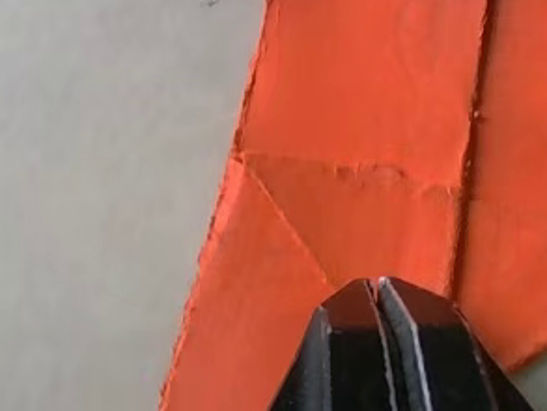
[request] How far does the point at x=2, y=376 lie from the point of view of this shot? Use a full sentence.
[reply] From where the picture was taken, the point at x=2, y=376 is about 10.9 cm away.
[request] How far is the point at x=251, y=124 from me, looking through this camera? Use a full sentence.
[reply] The z-distance from the camera to the point at x=251, y=124 is 12.2 cm.
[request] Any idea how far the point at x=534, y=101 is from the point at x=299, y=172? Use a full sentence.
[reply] The actual distance between the point at x=534, y=101 and the point at x=299, y=172 is close to 3.9 cm.
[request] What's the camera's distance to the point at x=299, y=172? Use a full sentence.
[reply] The point at x=299, y=172 appears at a camera distance of 11.6 cm.
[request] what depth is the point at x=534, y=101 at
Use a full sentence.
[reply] The z-distance from the camera to the point at x=534, y=101 is 11.5 cm.
